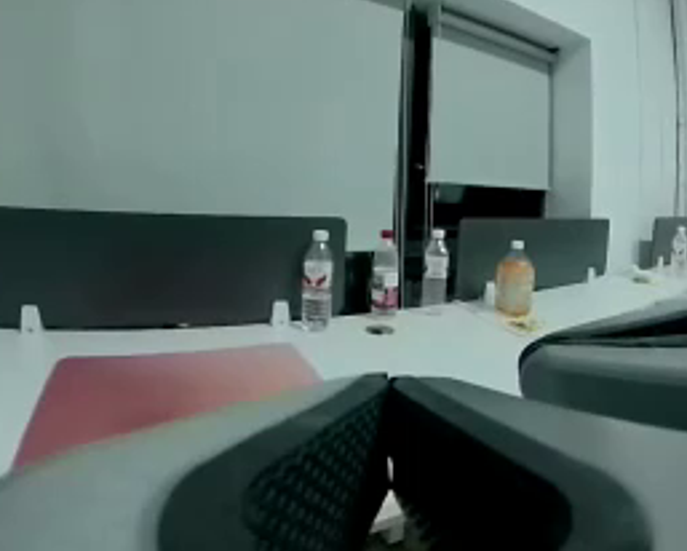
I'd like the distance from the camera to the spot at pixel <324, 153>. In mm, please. around 1115 millimetres
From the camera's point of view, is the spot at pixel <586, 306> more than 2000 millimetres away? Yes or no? no
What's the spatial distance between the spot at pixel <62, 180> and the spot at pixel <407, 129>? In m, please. around 0.994 metres
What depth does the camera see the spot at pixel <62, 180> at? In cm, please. around 86.4 centimetres
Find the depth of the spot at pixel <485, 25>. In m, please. around 1.279 metres
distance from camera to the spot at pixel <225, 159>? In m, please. around 1.009 metres
